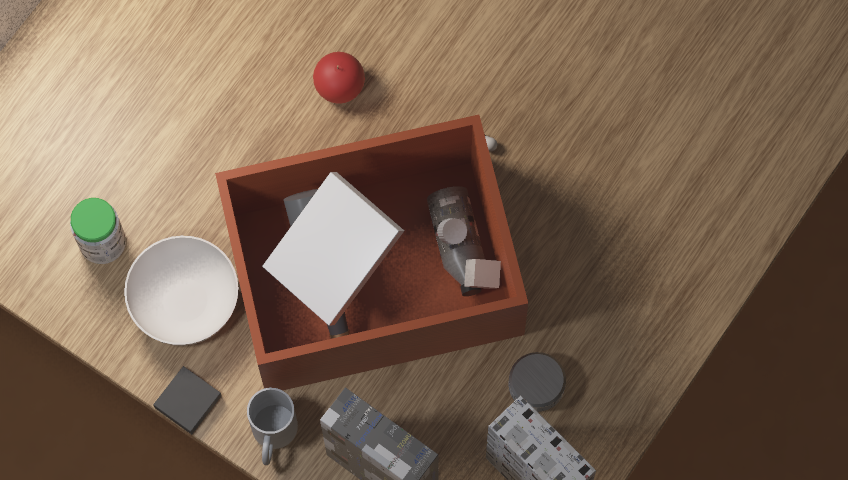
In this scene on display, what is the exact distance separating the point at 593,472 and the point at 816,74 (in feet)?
2.632

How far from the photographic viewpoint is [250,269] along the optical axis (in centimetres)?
374.4

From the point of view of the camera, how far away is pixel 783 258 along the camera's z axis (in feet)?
14.708

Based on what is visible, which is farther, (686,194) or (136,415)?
(136,415)

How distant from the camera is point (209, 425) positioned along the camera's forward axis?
3.672 m

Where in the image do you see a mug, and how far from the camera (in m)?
[272,420], 3.670 m

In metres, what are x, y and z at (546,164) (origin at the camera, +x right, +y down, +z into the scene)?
(0.189, -0.117, 3.797)

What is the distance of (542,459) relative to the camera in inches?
135.65

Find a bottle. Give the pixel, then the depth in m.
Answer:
[465, 249], 3.685 m

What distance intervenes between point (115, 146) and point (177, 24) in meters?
0.223

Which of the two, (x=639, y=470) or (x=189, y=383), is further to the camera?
(x=639, y=470)

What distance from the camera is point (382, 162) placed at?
3.700 m

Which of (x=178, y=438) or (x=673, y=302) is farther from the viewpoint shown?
(x=178, y=438)

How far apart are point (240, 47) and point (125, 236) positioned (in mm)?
357

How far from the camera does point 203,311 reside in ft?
12.213

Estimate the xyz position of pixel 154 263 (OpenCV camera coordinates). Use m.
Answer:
(-0.409, 0.036, 3.726)

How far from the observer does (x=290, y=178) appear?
3.672 m

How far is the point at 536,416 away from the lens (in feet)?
11.367

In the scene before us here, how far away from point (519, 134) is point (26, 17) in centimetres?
79.9
